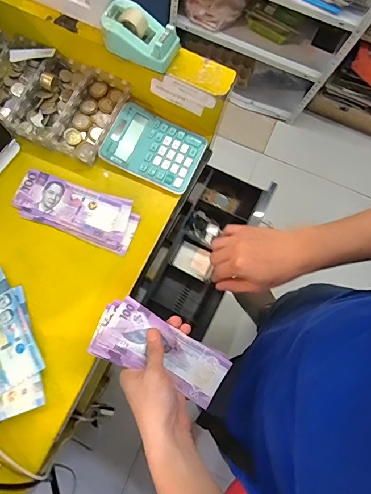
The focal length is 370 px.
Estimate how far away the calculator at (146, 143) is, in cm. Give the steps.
Edges: (111, 127), (196, 170)
Actual size ≈ 14.7 cm
Size in pixels = sqrt((196 - 111)^2 + (170 - 127)^2) = 95 px
Depth = focal length * actual size / size in pixels = 370 * 14.7 / 95 = 57.3 cm
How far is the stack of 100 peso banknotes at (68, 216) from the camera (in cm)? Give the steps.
Edges: (19, 185), (136, 231)
Actual size ≈ 18.9 cm
Size in pixels = sqrt((136 - 19)^2 + (231 - 185)^2) = 126 px
Depth = focal length * actual size / size in pixels = 370 * 18.9 / 126 = 55.5 cm
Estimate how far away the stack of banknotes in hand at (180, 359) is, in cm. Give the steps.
Edges: (99, 319), (221, 381)
Actual size ≈ 17.2 cm
Size in pixels = sqrt((221 - 99)^2 + (381 - 319)^2) = 137 px
Depth = focal length * actual size / size in pixels = 370 * 17.2 / 137 = 46.5 cm
